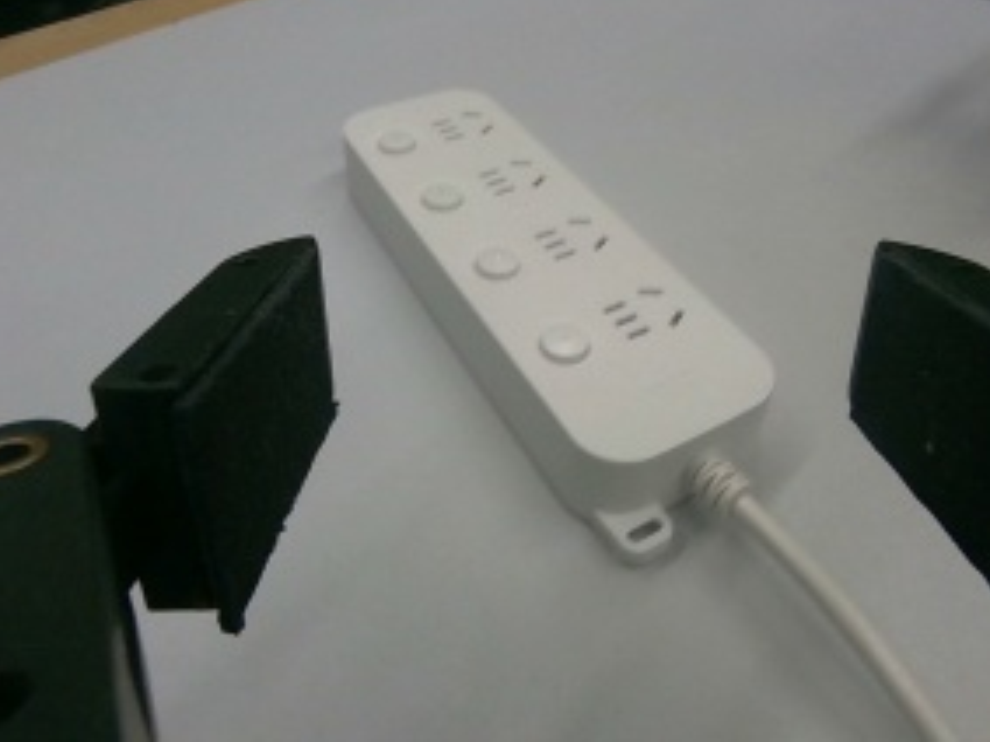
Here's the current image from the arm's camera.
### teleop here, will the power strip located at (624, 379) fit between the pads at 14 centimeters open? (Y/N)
Y

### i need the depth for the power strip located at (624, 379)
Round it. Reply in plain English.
Approximately 22 centimeters.

